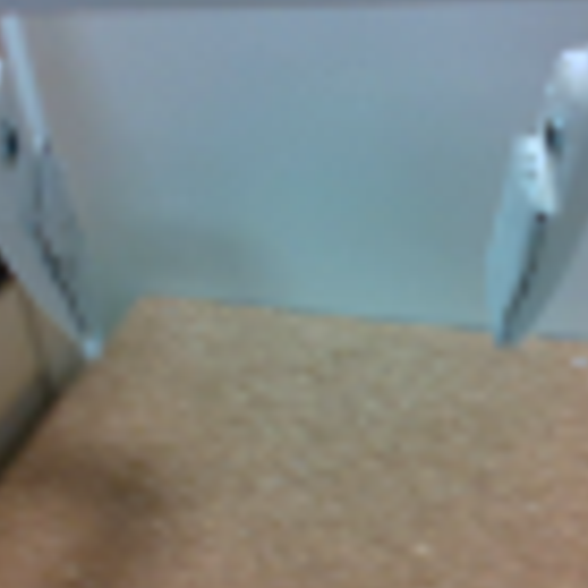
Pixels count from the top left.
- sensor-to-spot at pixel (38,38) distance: 49 cm
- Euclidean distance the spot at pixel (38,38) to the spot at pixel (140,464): 23 cm
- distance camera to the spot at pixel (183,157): 51 cm
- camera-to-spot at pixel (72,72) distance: 49 cm
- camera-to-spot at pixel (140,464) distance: 43 cm
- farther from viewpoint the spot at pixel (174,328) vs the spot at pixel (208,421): The spot at pixel (174,328)
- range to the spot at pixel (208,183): 51 cm
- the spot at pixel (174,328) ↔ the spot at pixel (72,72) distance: 15 cm
